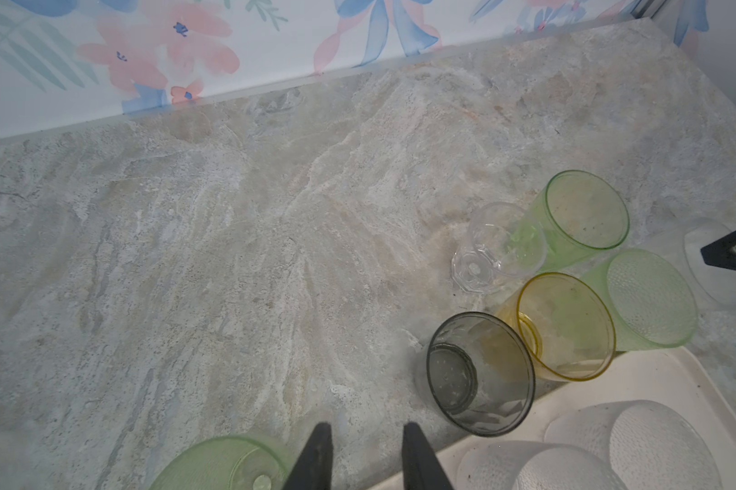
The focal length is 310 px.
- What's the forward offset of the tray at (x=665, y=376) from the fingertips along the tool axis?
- That'd be 15.1 centimetres.
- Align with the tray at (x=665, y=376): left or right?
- Easy: right.
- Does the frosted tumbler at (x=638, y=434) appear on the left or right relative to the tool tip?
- Pretty sure it's right.
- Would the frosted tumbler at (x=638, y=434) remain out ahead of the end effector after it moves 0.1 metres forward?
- No.
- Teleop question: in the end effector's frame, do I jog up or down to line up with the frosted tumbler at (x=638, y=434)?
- Go down.
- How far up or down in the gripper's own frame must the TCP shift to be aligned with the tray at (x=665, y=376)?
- Go 13.4 centimetres down.
